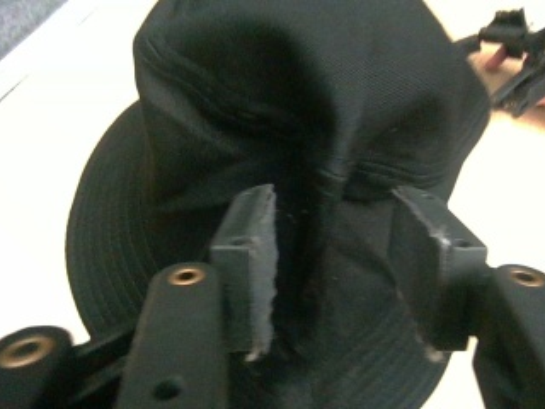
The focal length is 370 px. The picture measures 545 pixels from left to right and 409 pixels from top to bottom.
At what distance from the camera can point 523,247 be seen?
0.36 meters

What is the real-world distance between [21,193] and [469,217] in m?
0.44

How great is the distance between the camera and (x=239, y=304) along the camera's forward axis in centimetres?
7.7

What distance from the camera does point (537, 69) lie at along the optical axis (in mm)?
342

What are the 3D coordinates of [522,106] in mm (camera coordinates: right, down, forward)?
(254, -100, 356)

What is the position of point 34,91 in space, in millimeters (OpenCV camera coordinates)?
(-248, -119, 405)

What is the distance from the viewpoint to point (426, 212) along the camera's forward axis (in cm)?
8.7

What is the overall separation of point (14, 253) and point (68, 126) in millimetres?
132

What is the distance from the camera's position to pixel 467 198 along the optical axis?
0.38 meters

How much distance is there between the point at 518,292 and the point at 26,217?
40.5 centimetres

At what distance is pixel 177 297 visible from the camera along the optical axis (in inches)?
2.64

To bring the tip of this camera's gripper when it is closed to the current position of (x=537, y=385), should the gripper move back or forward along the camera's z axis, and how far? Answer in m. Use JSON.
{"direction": "back", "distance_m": 0.064}

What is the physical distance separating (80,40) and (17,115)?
0.11 m

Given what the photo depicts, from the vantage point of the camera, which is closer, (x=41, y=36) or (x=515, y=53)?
(x=515, y=53)

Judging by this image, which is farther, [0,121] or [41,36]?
[41,36]

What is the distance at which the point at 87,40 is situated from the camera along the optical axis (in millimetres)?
428

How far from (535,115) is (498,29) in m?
0.11

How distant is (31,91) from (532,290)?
1.554 ft

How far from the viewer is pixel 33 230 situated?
0.36m

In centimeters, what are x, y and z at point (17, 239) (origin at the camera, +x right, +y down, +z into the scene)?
(-23.3, 3.2, 35.5)

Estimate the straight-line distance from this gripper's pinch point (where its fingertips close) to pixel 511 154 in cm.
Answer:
38.0

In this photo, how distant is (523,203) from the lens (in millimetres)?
375

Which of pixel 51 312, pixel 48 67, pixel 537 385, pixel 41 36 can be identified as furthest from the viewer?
pixel 41 36

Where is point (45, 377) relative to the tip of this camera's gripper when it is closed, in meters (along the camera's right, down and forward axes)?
(-0.051, 0.017, -0.057)

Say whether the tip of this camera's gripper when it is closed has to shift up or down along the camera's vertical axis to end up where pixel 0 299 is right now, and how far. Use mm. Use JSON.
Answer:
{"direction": "down", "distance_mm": 75}

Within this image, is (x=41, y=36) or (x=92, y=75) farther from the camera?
(x=41, y=36)

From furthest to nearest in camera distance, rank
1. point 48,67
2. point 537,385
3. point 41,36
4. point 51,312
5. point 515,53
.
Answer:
point 41,36 > point 48,67 > point 515,53 > point 51,312 > point 537,385
